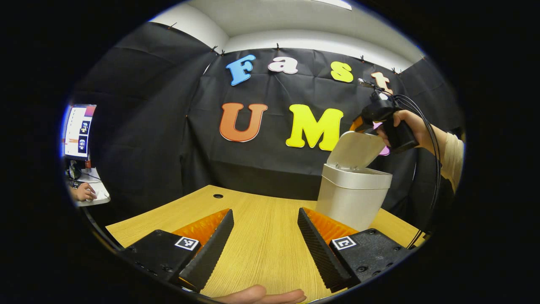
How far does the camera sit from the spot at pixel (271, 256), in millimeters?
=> Its depth is about 227 mm.
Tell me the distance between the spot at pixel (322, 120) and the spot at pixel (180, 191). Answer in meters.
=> Roughly 1.036 m.
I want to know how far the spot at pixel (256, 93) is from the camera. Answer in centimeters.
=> Looks like 77.0 cm.
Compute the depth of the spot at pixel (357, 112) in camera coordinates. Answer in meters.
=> I'd say 0.670 m.
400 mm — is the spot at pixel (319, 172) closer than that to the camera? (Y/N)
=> N
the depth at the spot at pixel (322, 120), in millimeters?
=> It's about 708 mm away.
